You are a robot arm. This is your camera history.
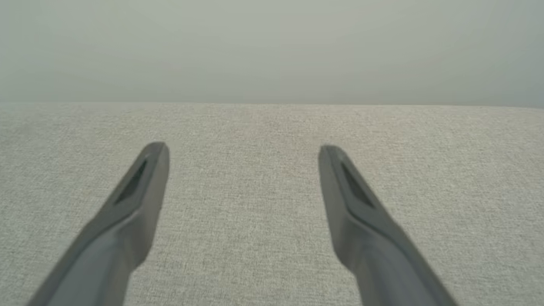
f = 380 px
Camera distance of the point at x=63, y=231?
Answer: 28.5 centimetres
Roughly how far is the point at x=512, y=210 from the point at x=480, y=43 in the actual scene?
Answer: 39.0 centimetres
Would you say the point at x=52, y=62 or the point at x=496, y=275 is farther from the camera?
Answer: the point at x=52, y=62
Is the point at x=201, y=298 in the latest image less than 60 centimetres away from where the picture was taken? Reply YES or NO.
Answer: YES
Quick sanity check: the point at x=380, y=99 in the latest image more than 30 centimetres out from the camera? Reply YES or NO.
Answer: YES
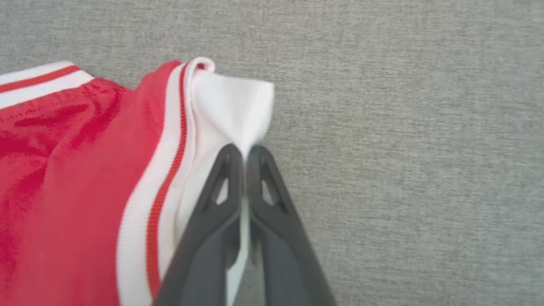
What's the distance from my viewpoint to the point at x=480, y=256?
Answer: 16.3 centimetres
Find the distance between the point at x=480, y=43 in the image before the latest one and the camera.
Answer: 61.4 centimetres
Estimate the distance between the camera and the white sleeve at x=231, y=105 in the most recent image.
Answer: 10.9 centimetres
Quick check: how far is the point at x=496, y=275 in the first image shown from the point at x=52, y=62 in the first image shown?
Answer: 77.3 centimetres
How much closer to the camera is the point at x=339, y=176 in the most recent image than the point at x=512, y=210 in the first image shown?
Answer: 15.7 centimetres
